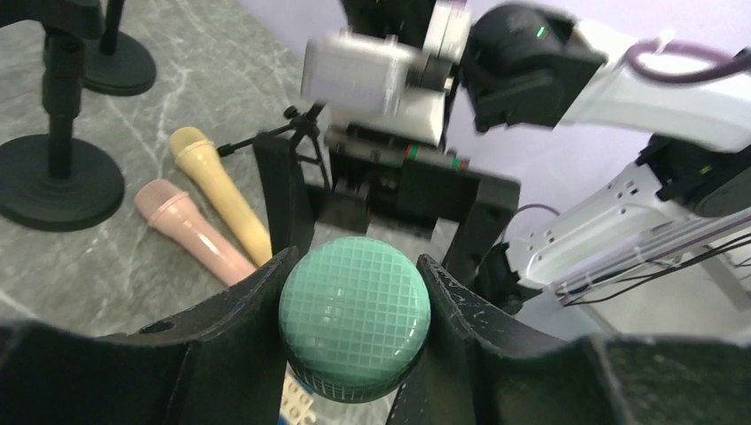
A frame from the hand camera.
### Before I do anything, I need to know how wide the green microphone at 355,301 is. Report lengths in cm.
Close to 3.6 centimetres.

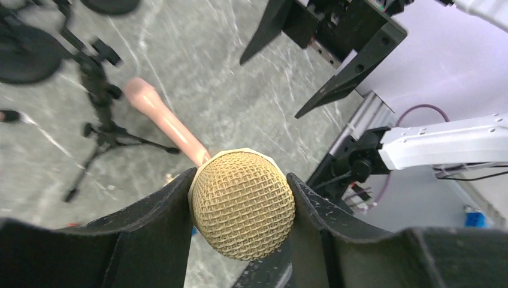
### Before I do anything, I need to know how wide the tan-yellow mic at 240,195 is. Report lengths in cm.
Close to 4.6 centimetres.

